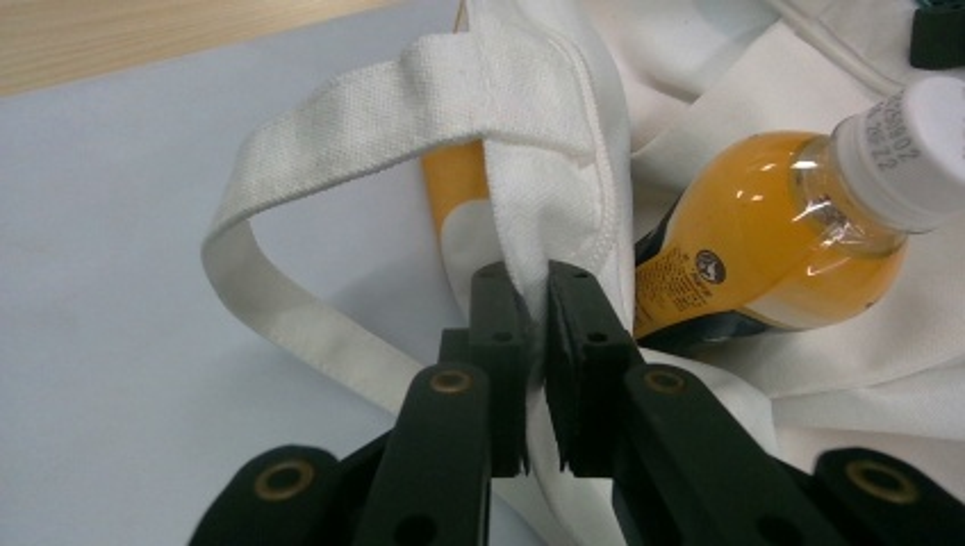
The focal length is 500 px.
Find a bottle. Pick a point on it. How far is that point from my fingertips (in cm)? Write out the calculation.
Where the fingertips would meet: pixel (524, 305), depth ≈ 11.4 cm
Bottle: pixel (772, 253), depth ≈ 13.1 cm
Forward = object depth - fingertip depth = 13.1 - 11.4 = 1.7 cm
Right of the fingertips ≈ 6.8 cm
Down from the fingertips ≈ -1.3 cm
Total distance = √(forward² + right² + down²) = √(1.7² + 6.8² + (-1.3)²) = 7.1 cm
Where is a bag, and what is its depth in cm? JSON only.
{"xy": [754, 67], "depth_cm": 19.1}
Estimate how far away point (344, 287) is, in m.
0.231
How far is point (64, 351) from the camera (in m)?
0.201
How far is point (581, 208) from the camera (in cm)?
12.3
